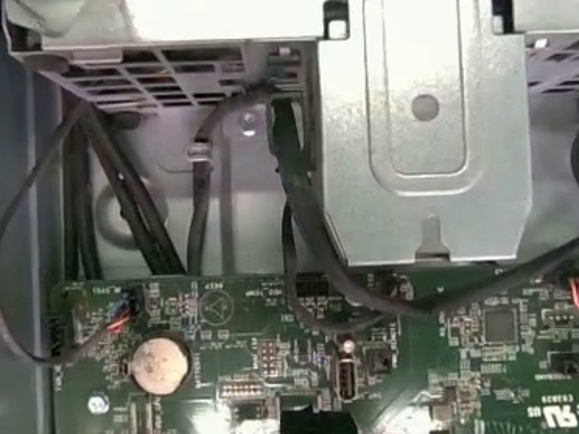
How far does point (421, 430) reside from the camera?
0.747 feet

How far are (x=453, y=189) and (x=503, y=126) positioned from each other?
0.74 inches

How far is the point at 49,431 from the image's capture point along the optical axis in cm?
22.3

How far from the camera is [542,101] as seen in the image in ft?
0.783

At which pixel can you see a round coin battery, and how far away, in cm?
[159, 361], 22.0 cm

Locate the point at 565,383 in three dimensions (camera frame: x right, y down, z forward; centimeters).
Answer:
(10.2, 6.1, 22.8)

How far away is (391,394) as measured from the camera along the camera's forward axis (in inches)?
8.95

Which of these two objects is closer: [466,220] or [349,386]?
[466,220]

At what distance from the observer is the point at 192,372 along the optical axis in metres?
0.226

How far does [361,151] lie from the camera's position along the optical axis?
0.143m

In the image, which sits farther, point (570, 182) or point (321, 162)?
point (570, 182)

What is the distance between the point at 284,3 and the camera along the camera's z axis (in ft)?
0.472

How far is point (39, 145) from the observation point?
0.219 metres

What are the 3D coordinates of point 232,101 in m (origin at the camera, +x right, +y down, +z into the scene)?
(-0.020, -0.041, 0.215)

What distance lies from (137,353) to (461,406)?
0.391ft

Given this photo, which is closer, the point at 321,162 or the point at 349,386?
the point at 321,162

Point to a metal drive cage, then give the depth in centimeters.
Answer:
(422, 53), 14.3 centimeters

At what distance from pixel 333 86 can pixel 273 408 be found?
13.2cm

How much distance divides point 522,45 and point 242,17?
66 millimetres
